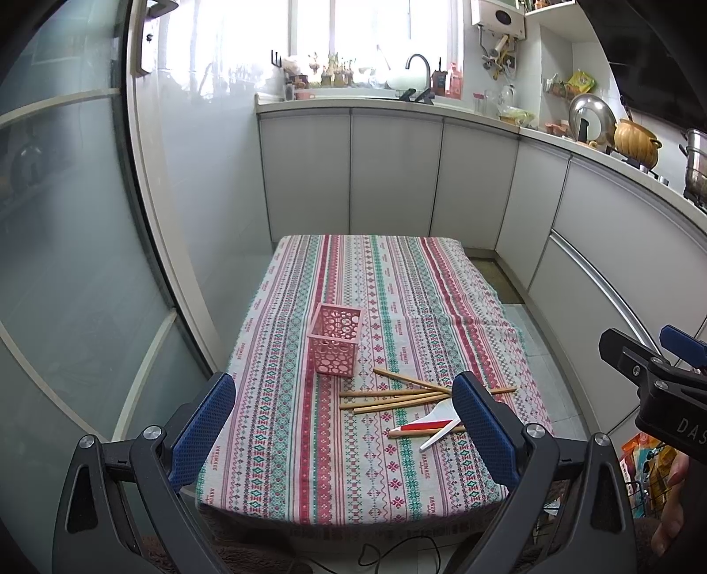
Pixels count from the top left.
How big is the pink basket along its longest side? approximately 12.2 cm
Hey, how wide's the pink basket? approximately 7.7 cm
What is the depth value of the pink basket? approximately 43.1 cm
From where this photo was taken, how far away is the long wooden chopstick seen at (420, 395)? approximately 42.5 cm
